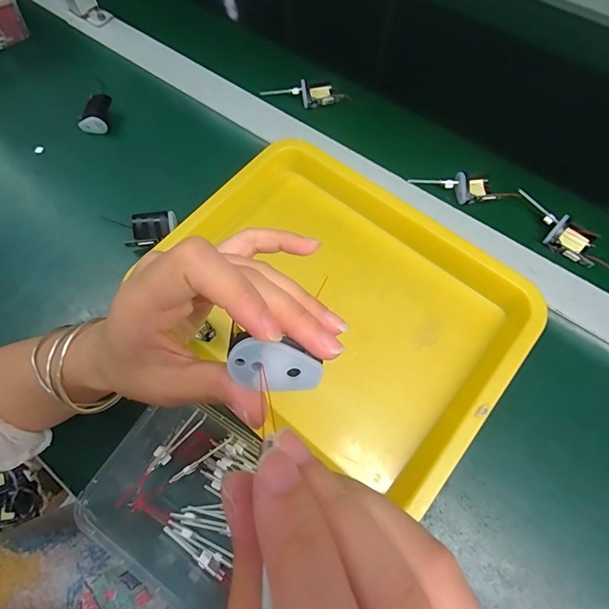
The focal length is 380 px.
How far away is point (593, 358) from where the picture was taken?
0.349 meters

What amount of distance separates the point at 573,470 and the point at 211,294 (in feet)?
1.164

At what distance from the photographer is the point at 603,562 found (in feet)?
0.964

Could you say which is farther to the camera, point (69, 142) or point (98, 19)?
point (98, 19)

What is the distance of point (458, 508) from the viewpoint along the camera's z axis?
0.308 meters

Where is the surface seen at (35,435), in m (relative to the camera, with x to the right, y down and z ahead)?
(-0.208, 0.101, 0.292)

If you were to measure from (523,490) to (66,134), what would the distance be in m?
0.615

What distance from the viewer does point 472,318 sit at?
0.363 m

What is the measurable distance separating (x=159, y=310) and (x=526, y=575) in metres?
0.344

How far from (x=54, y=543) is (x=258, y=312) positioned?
0.874 ft

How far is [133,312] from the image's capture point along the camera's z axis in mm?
135

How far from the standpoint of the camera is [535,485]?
1.037 feet

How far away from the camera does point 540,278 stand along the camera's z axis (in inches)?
15.04

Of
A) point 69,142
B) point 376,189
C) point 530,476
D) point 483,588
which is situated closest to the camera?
point 483,588

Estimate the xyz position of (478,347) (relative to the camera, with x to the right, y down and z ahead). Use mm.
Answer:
(162, 40, 351)

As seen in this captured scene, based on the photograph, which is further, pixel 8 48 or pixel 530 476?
pixel 8 48

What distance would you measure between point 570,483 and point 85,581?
1.255 feet

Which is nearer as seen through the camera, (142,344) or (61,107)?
(142,344)

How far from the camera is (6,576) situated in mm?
225

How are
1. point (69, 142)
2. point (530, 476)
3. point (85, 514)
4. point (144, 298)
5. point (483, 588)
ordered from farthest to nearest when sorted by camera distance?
point (69, 142), point (530, 476), point (483, 588), point (85, 514), point (144, 298)

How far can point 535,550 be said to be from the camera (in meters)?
0.299

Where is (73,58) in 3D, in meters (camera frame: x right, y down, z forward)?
(-0.318, -0.339, 0.518)

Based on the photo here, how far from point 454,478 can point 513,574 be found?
77 millimetres
